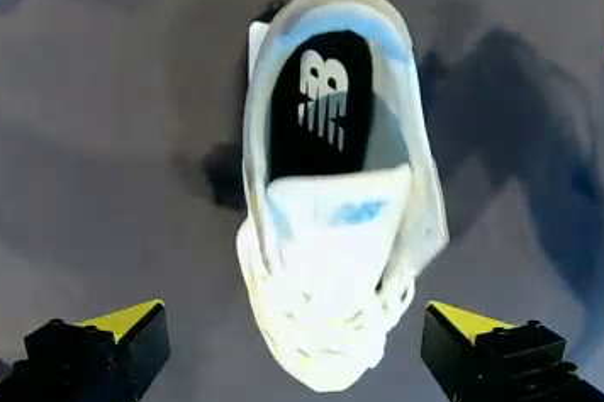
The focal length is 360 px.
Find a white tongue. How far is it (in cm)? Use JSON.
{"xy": [335, 223], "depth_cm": 15.8}
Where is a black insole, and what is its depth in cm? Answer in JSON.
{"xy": [324, 100], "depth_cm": 20.6}
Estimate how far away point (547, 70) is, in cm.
24.9
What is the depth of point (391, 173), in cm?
15.5
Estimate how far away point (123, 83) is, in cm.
23.3
